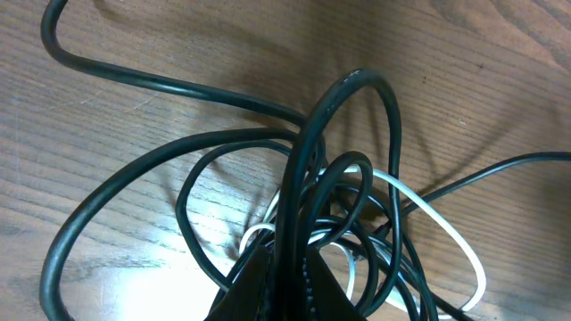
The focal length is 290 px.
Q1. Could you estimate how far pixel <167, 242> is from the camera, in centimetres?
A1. 16.8 centimetres

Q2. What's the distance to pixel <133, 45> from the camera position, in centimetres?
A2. 14.8 centimetres

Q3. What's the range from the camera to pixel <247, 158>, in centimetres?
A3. 16.6 centimetres

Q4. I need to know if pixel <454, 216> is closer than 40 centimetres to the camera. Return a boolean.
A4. true

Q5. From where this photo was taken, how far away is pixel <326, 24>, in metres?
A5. 0.160 metres

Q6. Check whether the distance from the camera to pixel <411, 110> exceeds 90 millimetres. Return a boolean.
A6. true

